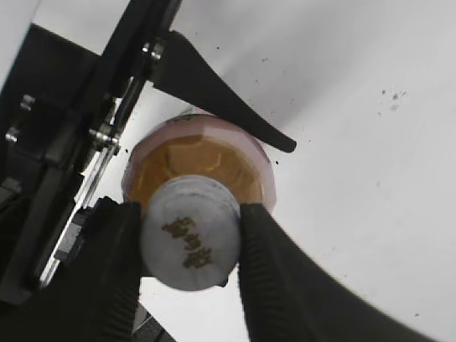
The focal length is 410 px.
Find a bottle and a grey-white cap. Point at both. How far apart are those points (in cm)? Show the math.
Bottle: at (199, 167), depth ≈ 14.5 cm
Grey-white cap: at (189, 236), depth ≈ 10.9 cm
Offset in the image plane ≈ 1.7 cm
Depth offset = 14.5 − 10.9 = 3.6 cm
Straight-line distance = √(offset in the image plane² + depth offset²) = √(1.7² + 3.6²) = 4.0 cm
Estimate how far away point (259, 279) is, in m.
0.090
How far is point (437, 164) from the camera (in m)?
0.312
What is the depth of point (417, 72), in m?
0.304
